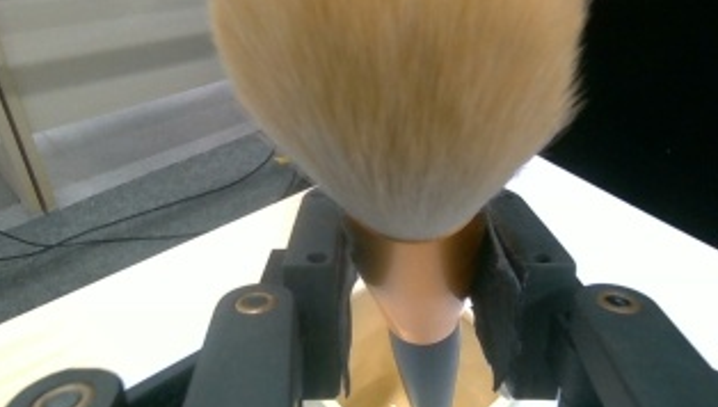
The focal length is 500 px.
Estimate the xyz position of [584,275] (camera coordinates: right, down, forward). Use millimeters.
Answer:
(183, 59, 403)

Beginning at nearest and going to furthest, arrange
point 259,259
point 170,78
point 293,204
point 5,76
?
point 259,259 → point 293,204 → point 5,76 → point 170,78

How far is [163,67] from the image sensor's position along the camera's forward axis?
138.2 centimetres

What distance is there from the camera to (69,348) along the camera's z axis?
0.330m

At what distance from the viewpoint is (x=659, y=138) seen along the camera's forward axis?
0.779 metres

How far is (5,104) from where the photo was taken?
1.143m

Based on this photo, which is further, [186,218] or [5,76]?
[186,218]

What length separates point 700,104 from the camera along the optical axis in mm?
709

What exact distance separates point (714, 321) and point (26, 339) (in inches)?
19.54

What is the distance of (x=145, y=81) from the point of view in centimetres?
136.4

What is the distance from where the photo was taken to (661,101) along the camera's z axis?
760 millimetres

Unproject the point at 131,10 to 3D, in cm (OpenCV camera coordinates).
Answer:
(-57.3, -48.7, 123.5)

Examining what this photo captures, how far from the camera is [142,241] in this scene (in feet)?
4.422

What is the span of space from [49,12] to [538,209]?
116.8cm

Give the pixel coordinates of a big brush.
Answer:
[403, 67]

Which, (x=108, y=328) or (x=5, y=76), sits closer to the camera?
(x=108, y=328)

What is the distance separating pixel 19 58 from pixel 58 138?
36.9 centimetres

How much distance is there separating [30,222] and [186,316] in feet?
4.105
